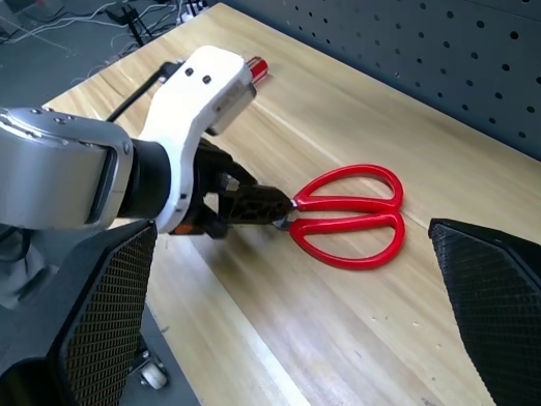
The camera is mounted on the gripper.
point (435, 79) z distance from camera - 37.9 cm
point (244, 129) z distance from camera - 44.1 cm
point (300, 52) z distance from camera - 50.4 cm
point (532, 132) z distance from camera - 33.2 cm
